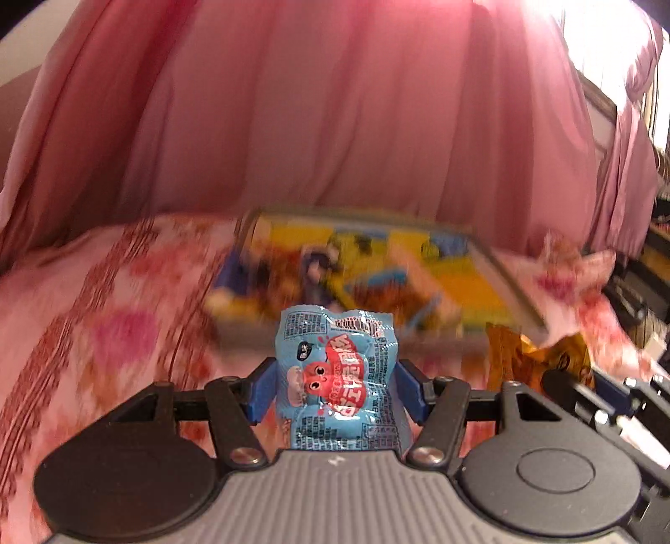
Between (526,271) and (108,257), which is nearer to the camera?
(108,257)

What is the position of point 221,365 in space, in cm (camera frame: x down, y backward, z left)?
(5.9, -23.1, 9.3)

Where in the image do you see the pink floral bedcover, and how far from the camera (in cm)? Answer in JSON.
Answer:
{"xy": [105, 314], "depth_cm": 25.9}

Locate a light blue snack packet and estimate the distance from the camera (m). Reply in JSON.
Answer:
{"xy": [337, 377], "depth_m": 0.134}

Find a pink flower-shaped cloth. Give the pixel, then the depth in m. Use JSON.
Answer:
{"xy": [578, 293], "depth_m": 0.463}

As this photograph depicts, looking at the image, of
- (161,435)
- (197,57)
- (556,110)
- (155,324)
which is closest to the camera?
(161,435)

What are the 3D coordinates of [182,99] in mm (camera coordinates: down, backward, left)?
(-278, -345, 225)

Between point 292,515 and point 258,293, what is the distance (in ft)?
0.820

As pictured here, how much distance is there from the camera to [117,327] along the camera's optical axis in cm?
23.2

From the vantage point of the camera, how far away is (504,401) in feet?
0.262

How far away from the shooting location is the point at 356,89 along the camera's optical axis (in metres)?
0.442

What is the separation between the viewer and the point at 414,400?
0.345 ft

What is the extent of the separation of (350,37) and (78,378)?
2.013ft

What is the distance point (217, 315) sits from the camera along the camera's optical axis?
23.5 cm

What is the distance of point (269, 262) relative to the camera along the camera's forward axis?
311 millimetres

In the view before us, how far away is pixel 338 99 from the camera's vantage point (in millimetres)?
464

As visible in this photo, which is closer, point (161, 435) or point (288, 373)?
point (161, 435)

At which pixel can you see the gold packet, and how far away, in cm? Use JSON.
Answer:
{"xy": [528, 356], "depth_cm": 15.9}

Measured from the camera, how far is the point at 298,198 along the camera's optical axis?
567 millimetres

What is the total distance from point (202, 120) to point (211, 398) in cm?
45.4

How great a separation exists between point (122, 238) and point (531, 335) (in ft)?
1.791
